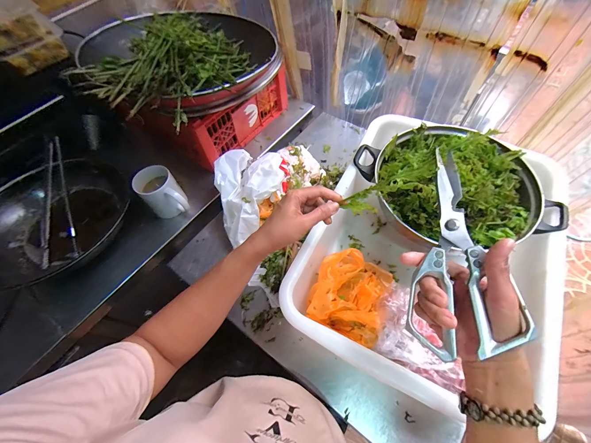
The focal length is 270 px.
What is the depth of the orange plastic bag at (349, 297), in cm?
48.1
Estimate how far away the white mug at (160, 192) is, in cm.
60.7
